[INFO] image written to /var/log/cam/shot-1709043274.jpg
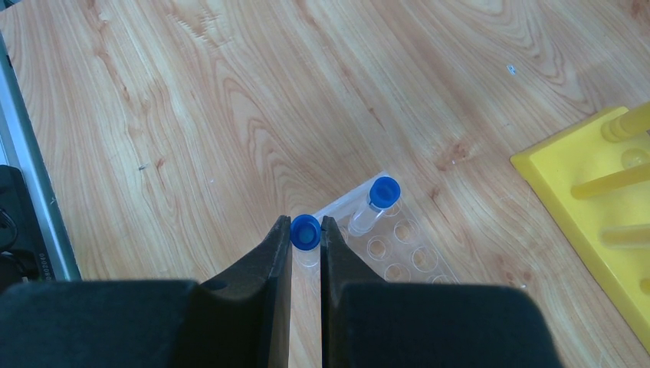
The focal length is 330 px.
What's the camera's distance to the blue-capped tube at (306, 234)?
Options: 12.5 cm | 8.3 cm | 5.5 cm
12.5 cm
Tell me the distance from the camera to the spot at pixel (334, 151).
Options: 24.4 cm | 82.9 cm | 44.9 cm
24.4 cm
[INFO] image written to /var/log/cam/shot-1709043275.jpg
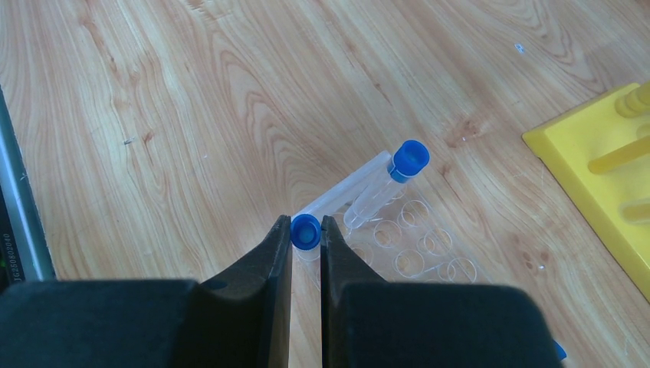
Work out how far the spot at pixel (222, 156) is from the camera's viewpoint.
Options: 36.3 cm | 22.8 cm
22.8 cm
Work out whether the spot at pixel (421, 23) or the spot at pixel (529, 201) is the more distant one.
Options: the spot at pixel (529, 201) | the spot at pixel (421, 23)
the spot at pixel (421, 23)
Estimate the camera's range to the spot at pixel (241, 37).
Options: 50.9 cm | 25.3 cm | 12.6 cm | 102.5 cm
25.3 cm
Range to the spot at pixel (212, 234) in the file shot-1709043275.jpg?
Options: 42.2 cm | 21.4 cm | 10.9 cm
21.4 cm
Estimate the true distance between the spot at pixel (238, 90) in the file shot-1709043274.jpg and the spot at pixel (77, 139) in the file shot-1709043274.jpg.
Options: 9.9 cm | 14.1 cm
14.1 cm
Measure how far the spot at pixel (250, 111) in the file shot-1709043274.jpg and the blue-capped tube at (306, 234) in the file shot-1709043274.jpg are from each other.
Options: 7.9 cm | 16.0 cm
16.0 cm
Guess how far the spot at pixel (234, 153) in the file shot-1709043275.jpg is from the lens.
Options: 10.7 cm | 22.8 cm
22.8 cm
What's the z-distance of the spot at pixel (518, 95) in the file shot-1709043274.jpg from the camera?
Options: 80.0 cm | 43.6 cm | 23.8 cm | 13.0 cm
23.8 cm
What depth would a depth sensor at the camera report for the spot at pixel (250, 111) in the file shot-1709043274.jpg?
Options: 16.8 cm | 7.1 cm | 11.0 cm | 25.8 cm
25.8 cm
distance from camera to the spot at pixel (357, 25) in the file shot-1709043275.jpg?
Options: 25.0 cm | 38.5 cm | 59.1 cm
25.0 cm
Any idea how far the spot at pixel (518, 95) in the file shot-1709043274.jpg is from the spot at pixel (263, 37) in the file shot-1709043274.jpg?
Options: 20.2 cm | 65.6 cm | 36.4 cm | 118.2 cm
20.2 cm
